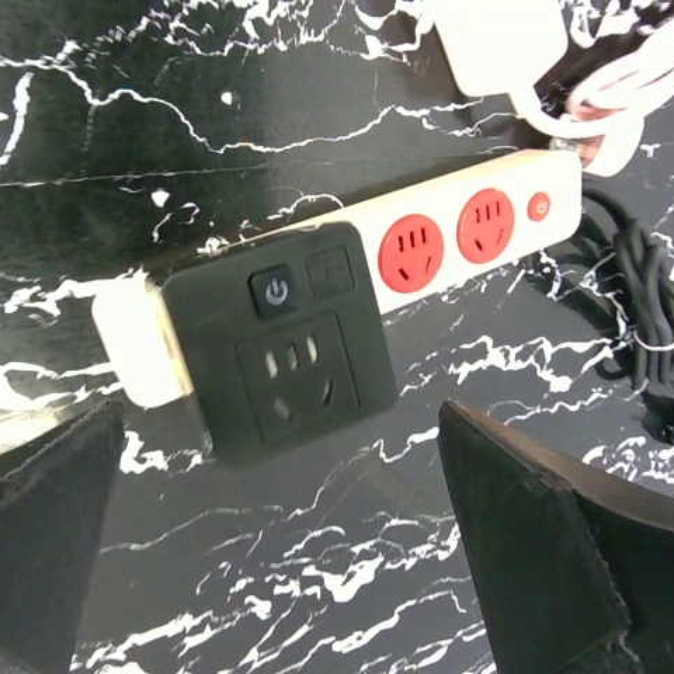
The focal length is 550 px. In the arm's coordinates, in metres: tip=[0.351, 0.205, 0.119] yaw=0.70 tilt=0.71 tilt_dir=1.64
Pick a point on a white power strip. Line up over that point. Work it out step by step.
White power strip: pixel (434, 235)
Where the gripper would land: (269, 406)
Gap right in the image: about 0.118 m
Gap up in the image: about 0.033 m
Image right, in the arm's axes = (cos(yaw), sin(yaw)) = (cos(0.70), sin(0.70)) = (0.765, 0.644)
Image up, in the arm's axes = (-sin(yaw), cos(yaw)) = (-0.644, 0.765)
Move = gap right * image right + gap up * image up = 0.118 * (0.765, 0.644) + 0.033 * (-0.644, 0.765) = (0.069, 0.101) m
New position = tip + move = (0.351, 0.205) + (0.069, 0.101) = (0.420, 0.306) m
Length of the move = sqrt(0.069^2 + 0.101^2) = 0.122 m
Already lined up (within 0.02 m)? 0.122 >= 0.02, so no
